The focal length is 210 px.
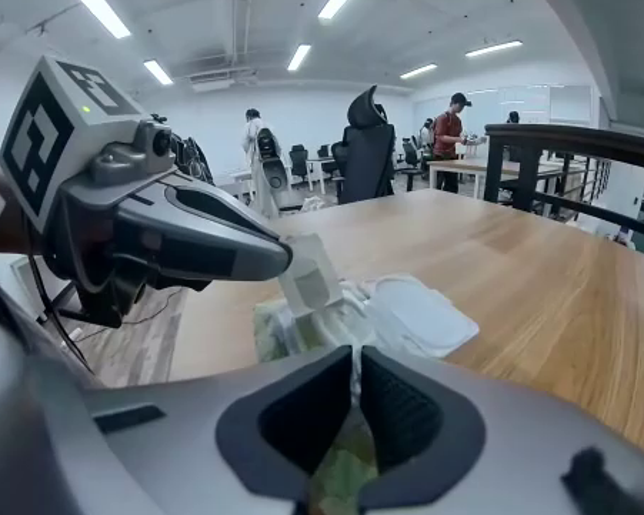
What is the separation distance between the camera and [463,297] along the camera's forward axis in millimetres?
229

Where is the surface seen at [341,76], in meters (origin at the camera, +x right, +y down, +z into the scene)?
(0.340, -4.445, 4.288)

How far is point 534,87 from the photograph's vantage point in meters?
2.261

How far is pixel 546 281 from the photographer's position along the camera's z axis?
20.7cm

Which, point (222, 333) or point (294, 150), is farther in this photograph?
point (294, 150)

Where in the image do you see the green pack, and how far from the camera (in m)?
(272, 331), 0.154 m

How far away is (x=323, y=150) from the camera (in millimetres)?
5078

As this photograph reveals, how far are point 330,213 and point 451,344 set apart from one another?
0.536 m

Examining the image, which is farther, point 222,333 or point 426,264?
point 426,264

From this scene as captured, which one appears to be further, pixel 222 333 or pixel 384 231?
pixel 384 231

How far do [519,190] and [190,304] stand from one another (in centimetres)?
98.2

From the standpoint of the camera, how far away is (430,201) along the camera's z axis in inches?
23.45

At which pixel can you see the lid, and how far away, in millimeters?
(424,314), 148 millimeters

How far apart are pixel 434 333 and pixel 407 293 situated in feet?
0.159

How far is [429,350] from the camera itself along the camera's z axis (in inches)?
4.60

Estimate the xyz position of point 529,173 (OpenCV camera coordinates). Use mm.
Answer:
(708, -287, 507)

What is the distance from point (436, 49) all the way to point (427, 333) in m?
6.272

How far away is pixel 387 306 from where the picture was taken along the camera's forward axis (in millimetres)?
156

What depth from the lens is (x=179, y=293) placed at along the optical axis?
1.905 m
